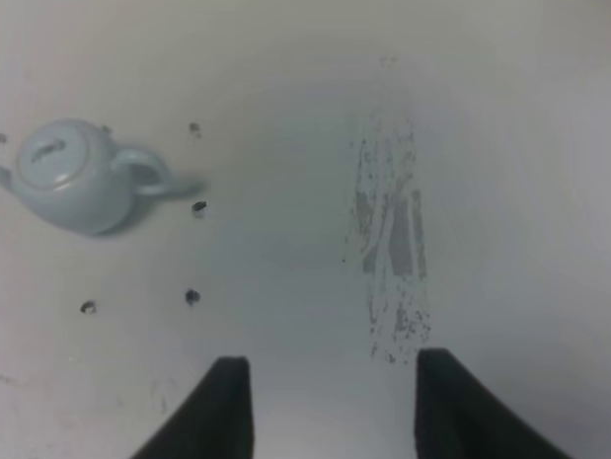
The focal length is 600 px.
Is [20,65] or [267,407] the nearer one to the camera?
[267,407]

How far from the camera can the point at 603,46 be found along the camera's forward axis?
1.475ft

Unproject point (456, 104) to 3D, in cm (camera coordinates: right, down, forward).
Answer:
(11.2, -9.3, 44.6)

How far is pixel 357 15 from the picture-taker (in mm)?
490

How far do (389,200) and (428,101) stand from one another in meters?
0.087

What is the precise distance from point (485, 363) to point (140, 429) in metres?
0.219

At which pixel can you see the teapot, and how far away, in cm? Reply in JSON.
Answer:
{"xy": [74, 184], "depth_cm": 37.4}

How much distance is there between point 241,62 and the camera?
0.485m

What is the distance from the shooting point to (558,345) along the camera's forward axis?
37.1 cm

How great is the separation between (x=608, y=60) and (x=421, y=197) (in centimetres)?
17.6

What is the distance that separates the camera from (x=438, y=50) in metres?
0.466

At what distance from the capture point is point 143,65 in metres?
0.495

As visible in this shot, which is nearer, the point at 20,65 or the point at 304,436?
the point at 304,436

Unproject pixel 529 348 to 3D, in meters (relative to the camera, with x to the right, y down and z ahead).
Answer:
(0.138, 0.074, 0.373)

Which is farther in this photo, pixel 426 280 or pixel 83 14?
pixel 83 14

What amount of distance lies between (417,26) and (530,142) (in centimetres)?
13.2

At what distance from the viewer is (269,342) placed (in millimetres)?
394

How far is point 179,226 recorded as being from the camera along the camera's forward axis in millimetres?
435
